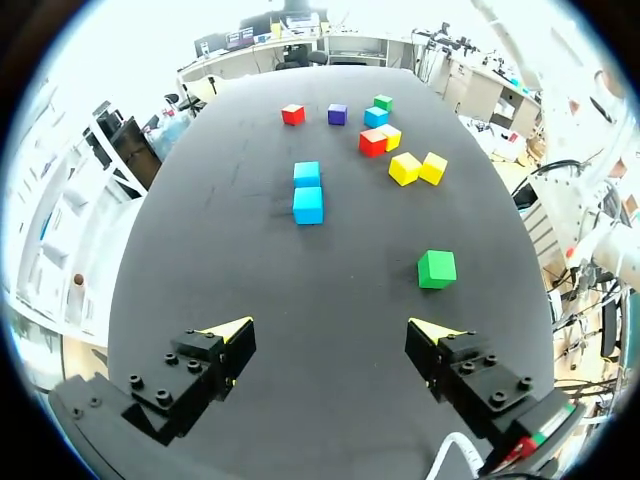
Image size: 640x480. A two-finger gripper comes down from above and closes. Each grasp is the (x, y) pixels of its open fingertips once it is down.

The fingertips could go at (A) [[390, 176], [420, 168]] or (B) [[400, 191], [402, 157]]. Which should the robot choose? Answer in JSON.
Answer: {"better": "B", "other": "blocked"}

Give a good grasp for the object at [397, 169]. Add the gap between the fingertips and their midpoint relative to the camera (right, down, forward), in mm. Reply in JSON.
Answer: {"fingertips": [[383, 157], [425, 191]], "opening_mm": 81, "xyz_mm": [103, -100, 270]}

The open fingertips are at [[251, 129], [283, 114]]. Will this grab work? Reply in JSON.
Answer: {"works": false, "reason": "misses"}

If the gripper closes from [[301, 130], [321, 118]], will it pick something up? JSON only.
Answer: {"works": false, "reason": "misses"}

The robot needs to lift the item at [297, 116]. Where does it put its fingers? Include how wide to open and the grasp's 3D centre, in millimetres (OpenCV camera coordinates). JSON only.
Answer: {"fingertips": [[278, 125], [309, 111]], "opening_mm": 74, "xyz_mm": [-67, -241, 345]}

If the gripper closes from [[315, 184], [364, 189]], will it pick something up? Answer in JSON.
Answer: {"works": false, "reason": "misses"}

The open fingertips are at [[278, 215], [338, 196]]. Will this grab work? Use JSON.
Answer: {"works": true}

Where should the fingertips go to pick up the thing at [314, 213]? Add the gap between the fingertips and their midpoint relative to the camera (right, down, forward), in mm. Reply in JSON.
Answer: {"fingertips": [[288, 211], [331, 210]], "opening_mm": 51, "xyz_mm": [-23, -39, 242]}

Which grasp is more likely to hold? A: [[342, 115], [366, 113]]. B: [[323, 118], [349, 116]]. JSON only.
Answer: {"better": "B", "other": "finger_hits_object"}

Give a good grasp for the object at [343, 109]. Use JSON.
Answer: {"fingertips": [[323, 117], [352, 119]]}

